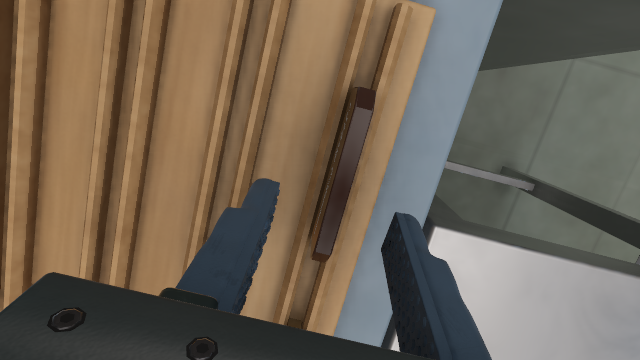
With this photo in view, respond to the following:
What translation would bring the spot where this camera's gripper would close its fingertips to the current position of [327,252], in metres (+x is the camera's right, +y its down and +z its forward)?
(-0.002, 0.016, 0.002)

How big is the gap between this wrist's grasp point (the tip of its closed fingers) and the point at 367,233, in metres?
0.058

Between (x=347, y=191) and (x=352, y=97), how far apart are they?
4.3 cm

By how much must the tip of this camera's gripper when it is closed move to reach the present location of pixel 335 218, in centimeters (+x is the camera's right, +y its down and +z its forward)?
(0.1, 0.1, -0.2)

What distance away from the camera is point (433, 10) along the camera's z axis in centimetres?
16.7

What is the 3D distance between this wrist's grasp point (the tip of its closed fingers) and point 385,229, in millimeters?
61

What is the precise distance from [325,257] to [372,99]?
7.1 cm

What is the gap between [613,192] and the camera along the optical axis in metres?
1.082

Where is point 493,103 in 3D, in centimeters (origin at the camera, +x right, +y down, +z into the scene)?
(50.1, -22.1, 102.1)

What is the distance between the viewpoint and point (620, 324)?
0.216 m

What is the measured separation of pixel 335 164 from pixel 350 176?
0.013 meters

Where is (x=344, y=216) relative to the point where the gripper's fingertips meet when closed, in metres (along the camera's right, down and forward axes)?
(0.007, 0.003, 0.029)

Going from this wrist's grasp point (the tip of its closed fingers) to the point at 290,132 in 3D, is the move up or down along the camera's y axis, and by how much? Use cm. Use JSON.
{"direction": "up", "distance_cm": 4.0}

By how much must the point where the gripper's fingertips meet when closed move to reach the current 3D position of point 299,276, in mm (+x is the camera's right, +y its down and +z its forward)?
(-16, 37, 40)

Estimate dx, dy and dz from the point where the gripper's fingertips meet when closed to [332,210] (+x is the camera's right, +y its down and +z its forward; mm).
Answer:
(0, -3, -3)

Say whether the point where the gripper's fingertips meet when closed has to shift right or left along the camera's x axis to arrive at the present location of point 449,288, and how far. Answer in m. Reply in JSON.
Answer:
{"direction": "right", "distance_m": 0.034}

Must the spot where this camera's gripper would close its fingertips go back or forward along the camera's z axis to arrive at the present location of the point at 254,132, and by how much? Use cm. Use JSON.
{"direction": "forward", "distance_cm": 2.0}

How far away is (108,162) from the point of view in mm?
181

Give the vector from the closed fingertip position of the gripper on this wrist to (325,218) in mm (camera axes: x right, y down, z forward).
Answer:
(-3, 1, -2)

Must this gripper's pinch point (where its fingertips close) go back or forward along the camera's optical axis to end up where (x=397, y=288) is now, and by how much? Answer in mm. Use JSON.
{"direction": "back", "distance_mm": 29}
